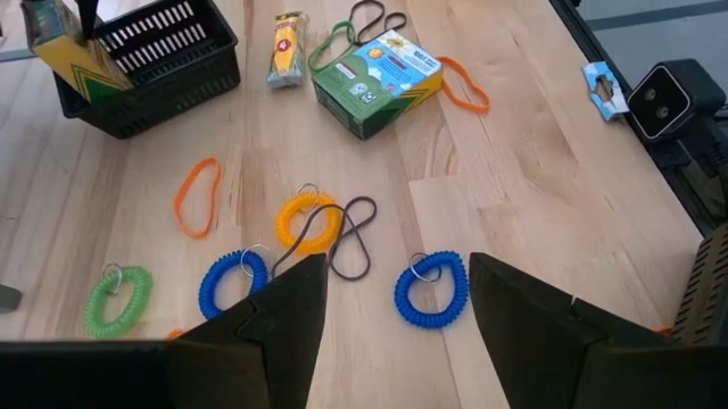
Operator: Seen from the camera, is the motion left or right when the hand shifts sideways from where the green coil at (102, 330) is to where the small yellow packet at (287, 73) is?
Options: right | left
Robot: right
Operator: If the gripper slid straight sideways into the yellow coil at (297, 206), which side of the yellow coil at (297, 206), as the camera sees it, would not take the hit, right or left?
Options: right | left
Robot: left
Operator: From the viewpoint of someone facing the lens, which side is the yellow coil at (297, 206) on when compared to the green coil at (102, 330), left or right?
Options: right | left
Robot: left
Operator: For 'the gripper does not have the small yellow packet at (287, 73) on its ___ side' to be inaccurate in the camera view, which word goes in the blank, left or right?
Options: right | left
Robot: left
